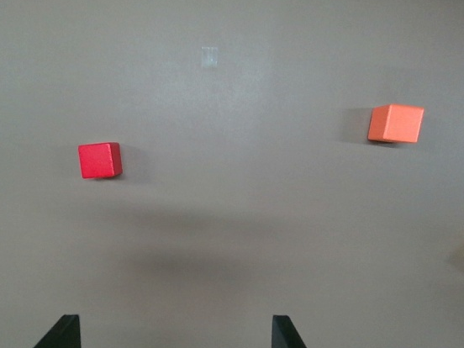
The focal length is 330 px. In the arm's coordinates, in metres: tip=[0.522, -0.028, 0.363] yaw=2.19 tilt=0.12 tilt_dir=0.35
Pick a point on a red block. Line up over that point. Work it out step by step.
Red block: at (100, 161)
Where the gripper would land: (198, 192)
Error right in the picture ≈ -0.141 m
Error up in the picture ≈ 0.055 m
Picture right, in the arm's axes = (cos(yaw), sin(yaw)) = (cos(2.19), sin(2.19)) = (-0.580, 0.814)
Picture up, in the arm's axes = (-sin(yaw), cos(yaw)) = (-0.814, -0.580)
Move = error right × picture right + error up × picture up = -0.141 × (-0.580, 0.814) + 0.055 × (-0.814, -0.580) = (0.037, -0.147) m
New position = tip + move = (0.522, -0.028) + (0.037, -0.147) = (0.559, -0.175) m
Length of the move = √(0.037² + (-0.147)²) = 0.152 m
Lined up before the move (within 0.02 m)? 0.152 ≥ 0.02, so no
